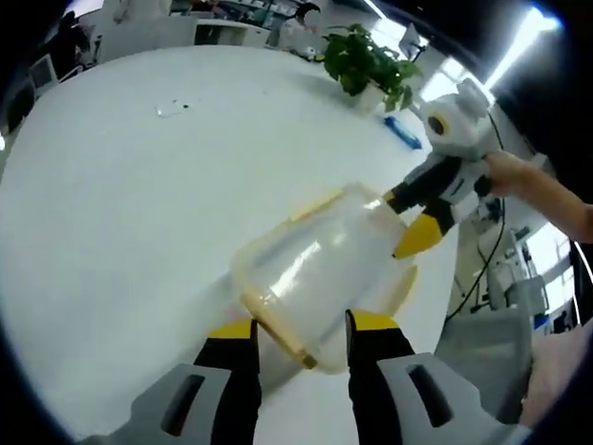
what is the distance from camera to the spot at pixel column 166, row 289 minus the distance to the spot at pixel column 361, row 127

-14.4 in.

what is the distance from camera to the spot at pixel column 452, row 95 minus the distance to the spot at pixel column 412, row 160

-16.6 in.

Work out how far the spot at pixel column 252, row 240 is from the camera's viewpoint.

Around 8.2 in.

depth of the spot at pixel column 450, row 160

The camera is 6.9 in from the spot at pixel column 450, row 160.

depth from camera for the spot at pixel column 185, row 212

Its depth is about 7.6 in.

